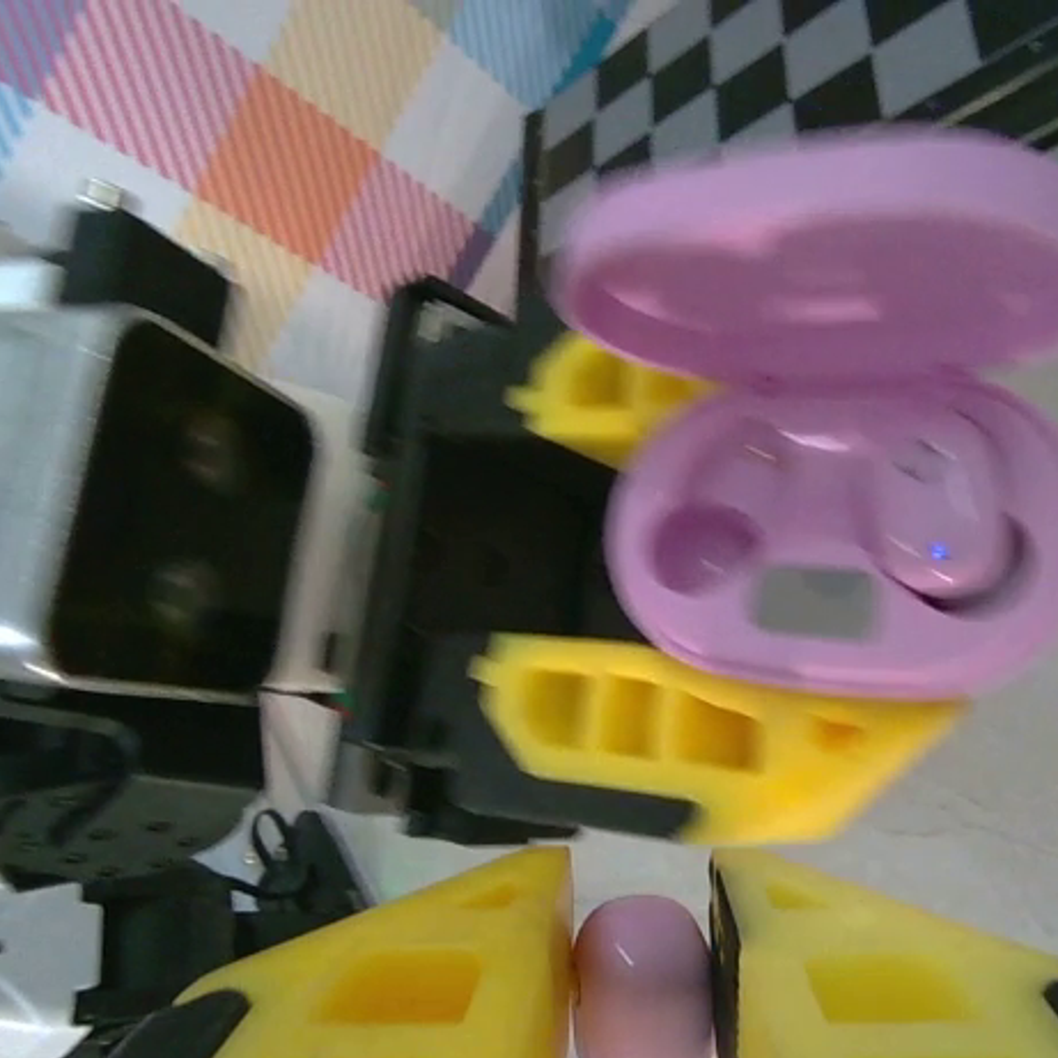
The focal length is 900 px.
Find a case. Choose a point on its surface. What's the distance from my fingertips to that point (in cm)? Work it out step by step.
Where the fingertips would meet: at (641, 894), depth: about 9.3 cm
Case: at (845, 551), depth: about 11.0 cm
Ahead = object depth - fingertip depth = 11.0 - 9.3 = 1.7 cm
Right of the fingertips: about 2.5 cm
Down from the fingertips: about -3.5 cm
Straight-line distance = sqrt(ahead^2 + right^2 + down^2) = sqrt(1.7^2 + 2.5^2 + (-3.5)^2) = 4.6 cm
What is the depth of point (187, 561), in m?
0.106
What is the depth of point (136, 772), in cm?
21.6
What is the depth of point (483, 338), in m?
0.146
